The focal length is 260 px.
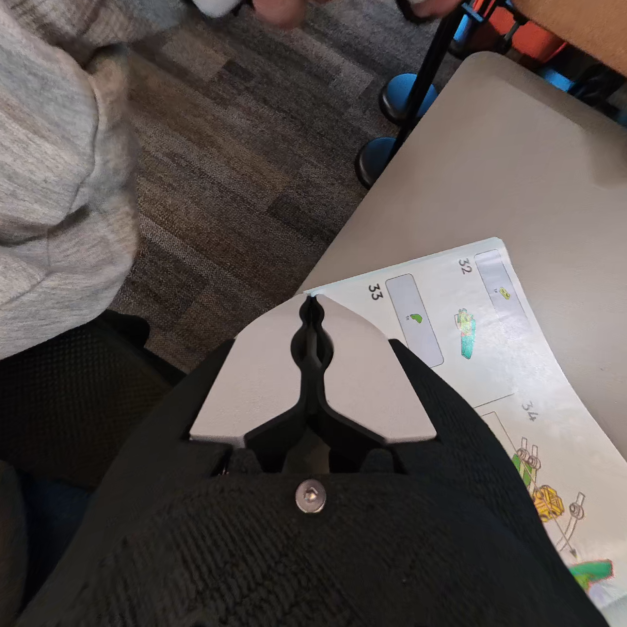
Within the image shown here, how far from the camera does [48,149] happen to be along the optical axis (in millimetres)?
88

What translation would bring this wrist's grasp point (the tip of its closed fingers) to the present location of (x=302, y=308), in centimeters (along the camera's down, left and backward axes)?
(0.6, 0.4, 3.0)

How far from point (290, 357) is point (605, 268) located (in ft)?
0.692

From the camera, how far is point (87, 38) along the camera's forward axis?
0.282ft

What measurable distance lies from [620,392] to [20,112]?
296 mm

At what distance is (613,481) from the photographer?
0.141 m

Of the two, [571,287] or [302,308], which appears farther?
[571,287]

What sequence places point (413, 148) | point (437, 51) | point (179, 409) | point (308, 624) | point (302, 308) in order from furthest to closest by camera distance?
1. point (437, 51)
2. point (413, 148)
3. point (302, 308)
4. point (179, 409)
5. point (308, 624)

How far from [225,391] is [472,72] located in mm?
264

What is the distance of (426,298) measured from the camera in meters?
0.154

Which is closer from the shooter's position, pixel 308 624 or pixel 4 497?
pixel 308 624

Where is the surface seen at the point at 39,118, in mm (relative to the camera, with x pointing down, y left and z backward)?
(-62, 88, -84)

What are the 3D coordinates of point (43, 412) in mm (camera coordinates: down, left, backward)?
(57, 156, -152)

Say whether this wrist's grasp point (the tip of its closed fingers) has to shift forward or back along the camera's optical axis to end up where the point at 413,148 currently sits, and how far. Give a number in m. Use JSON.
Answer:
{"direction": "forward", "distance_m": 0.028}

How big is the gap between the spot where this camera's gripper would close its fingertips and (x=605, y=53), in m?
0.241

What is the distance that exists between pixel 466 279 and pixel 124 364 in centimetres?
21.5

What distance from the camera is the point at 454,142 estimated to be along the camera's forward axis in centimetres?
17.6

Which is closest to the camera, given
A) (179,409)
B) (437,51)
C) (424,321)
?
(179,409)

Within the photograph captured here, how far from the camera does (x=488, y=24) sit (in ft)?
3.572

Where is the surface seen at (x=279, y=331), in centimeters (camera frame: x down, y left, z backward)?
(0.7, 1.3, -10.0)

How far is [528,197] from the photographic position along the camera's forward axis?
0.563ft

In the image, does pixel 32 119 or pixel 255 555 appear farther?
pixel 32 119

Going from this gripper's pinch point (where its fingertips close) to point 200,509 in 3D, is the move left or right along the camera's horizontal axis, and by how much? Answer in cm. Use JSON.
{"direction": "left", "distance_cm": 2.0}

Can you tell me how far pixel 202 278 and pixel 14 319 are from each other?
805 millimetres

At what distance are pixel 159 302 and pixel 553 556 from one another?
960mm

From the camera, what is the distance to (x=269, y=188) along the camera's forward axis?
94.7cm

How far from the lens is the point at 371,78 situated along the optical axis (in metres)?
1.079
